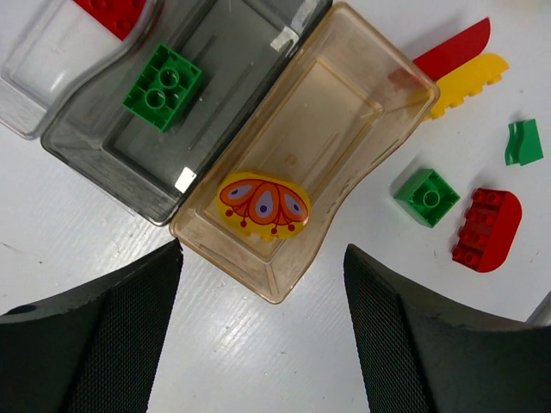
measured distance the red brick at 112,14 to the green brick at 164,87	5.0 centimeters
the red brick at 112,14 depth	20.3 centimeters
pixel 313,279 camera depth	27.0 centimeters
